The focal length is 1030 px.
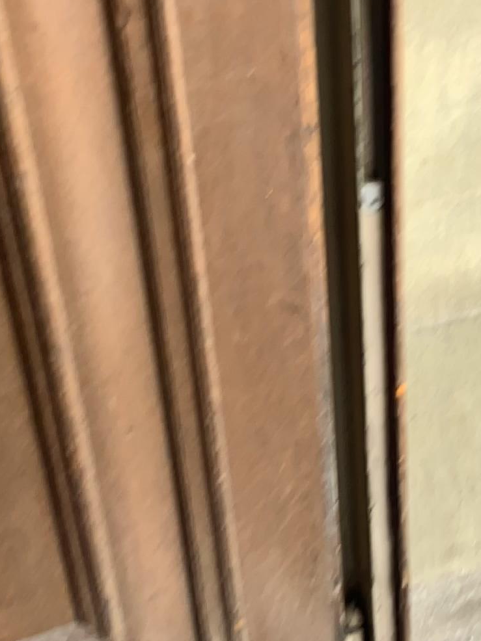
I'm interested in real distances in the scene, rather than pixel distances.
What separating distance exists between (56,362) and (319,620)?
1.93 feet

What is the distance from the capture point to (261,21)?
106 centimetres

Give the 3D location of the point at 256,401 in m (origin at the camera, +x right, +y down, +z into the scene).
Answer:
(0.02, 0.10, 1.25)

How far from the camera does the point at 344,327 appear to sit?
4.34ft

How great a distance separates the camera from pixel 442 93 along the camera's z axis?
55.2 inches

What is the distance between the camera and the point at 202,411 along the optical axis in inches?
48.0

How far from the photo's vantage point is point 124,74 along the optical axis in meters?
1.03

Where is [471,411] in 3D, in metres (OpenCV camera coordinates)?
(0.37, 0.15, 1.66)

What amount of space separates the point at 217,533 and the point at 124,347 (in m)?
0.30

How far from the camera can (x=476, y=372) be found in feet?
5.34

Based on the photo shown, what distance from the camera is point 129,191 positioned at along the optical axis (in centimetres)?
108

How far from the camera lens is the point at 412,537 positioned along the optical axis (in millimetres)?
1728

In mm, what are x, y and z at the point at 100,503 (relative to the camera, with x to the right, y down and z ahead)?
(-163, 213, 1201)

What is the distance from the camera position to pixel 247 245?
3.80ft
